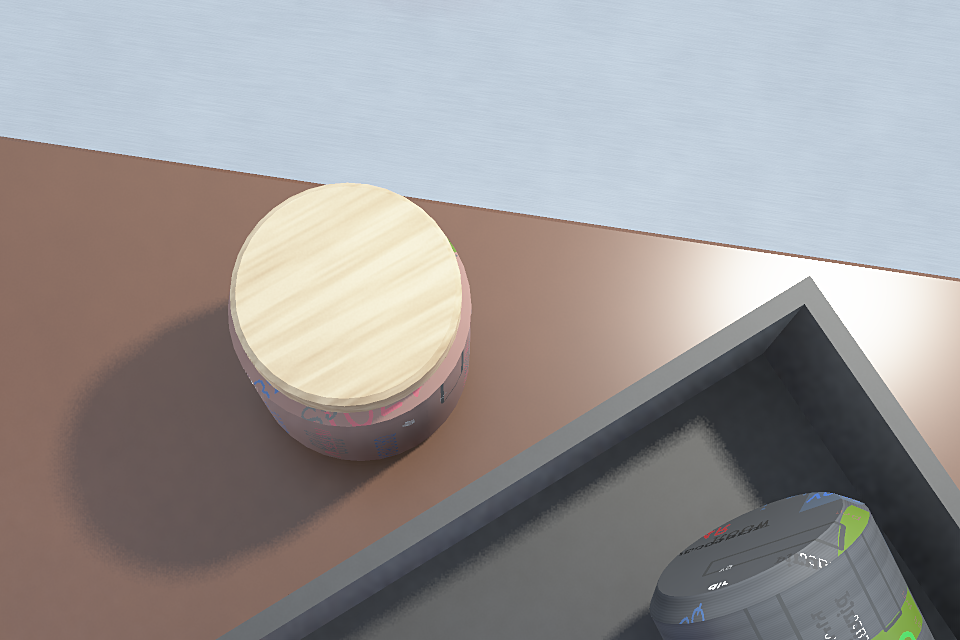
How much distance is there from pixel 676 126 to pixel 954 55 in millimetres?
267

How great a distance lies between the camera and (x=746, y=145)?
1394mm

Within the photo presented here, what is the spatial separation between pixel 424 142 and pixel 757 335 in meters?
0.901

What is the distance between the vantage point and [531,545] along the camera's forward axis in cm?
56.2

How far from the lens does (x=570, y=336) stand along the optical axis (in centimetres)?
58.5

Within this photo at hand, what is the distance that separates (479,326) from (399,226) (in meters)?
0.099

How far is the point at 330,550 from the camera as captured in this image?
564mm

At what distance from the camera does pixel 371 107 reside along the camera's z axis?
4.586 feet

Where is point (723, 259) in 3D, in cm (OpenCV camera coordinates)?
(9.3, -2.3, 59.4)

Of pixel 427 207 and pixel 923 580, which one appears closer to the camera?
pixel 923 580

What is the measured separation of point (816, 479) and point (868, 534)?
10.1 centimetres

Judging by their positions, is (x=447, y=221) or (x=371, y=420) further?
(x=447, y=221)

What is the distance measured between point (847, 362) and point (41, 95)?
1051mm

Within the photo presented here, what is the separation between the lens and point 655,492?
568 mm

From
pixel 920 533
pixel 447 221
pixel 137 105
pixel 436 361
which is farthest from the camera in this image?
pixel 137 105

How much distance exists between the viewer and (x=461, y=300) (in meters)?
0.496

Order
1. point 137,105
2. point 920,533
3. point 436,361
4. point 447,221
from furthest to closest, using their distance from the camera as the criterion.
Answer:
point 137,105 → point 447,221 → point 920,533 → point 436,361

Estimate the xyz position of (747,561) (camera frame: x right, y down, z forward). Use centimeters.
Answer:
(8.2, 7.4, 47.3)

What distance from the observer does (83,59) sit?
4.611 ft

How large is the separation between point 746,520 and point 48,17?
3.543 ft

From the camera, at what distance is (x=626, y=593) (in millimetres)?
558

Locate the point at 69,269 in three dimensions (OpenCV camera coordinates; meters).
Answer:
(-0.156, -0.019, 0.589)
